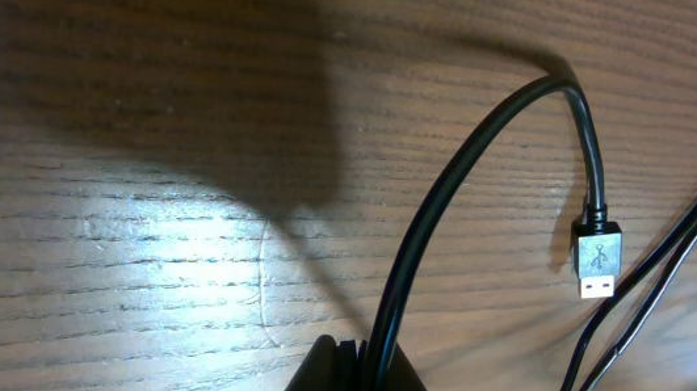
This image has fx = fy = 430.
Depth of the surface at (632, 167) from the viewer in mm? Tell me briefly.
I'd estimate 147 mm.
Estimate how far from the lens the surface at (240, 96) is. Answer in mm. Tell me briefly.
Roughly 86 mm.
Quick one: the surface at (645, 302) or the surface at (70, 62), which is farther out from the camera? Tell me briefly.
The surface at (645, 302) is the farther one.
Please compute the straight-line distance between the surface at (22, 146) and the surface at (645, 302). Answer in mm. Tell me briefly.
Approximately 263 mm.
